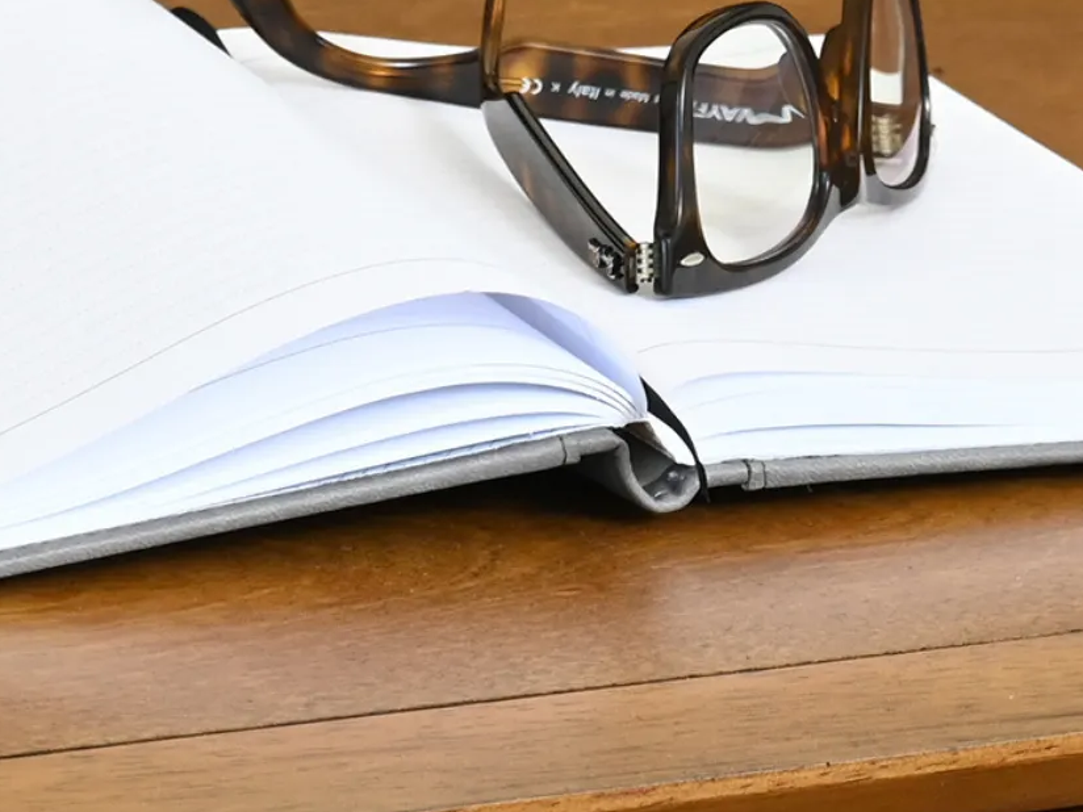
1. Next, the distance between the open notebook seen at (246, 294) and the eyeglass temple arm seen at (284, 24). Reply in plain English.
It's about 135 mm.
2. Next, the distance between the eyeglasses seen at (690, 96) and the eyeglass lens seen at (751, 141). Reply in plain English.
It's about 50 mm.
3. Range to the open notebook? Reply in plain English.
Looks like 805 mm.
